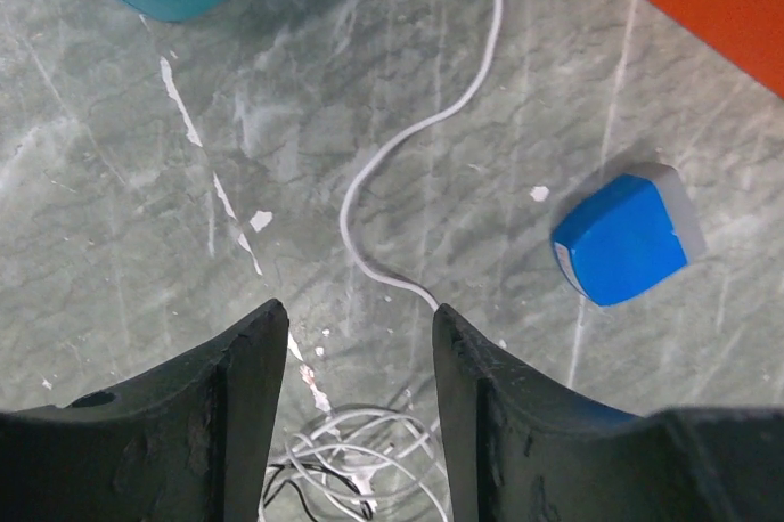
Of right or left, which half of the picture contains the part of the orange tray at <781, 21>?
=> right
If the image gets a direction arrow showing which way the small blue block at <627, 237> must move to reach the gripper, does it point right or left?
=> left
